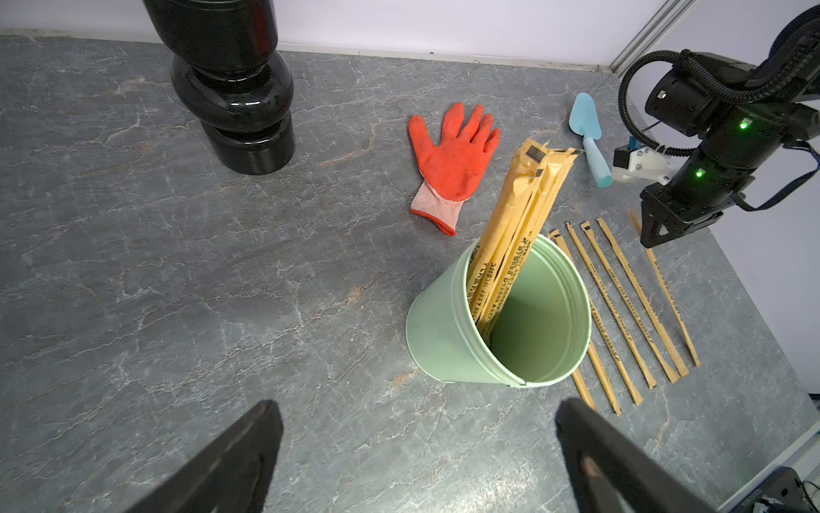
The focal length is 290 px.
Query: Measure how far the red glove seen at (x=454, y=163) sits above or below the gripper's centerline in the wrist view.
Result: 0.7 cm up
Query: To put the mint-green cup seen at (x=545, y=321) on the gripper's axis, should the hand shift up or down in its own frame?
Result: down
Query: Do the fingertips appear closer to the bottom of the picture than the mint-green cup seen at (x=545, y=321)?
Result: yes
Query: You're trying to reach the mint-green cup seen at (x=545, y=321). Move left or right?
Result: right
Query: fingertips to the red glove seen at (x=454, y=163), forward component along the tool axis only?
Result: 36.9 cm
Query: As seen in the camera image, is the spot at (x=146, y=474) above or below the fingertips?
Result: below
